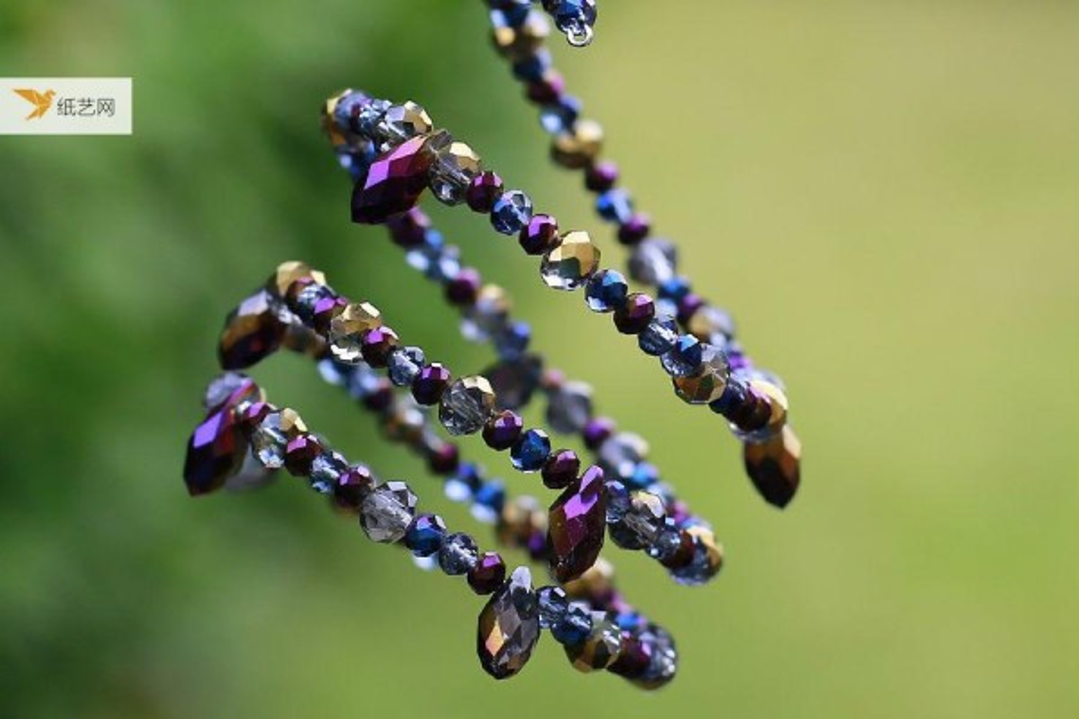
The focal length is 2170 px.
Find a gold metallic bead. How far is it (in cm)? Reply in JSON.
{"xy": [775, 466], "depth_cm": 24.1}
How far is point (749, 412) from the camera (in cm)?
23.3
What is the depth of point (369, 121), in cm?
23.1
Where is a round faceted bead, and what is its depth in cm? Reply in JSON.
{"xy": [454, 171], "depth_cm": 22.2}
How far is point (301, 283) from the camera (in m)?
0.24
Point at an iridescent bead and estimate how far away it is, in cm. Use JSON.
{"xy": [509, 626], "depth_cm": 22.2}
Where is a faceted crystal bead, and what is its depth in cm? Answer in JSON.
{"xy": [578, 527], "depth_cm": 22.0}
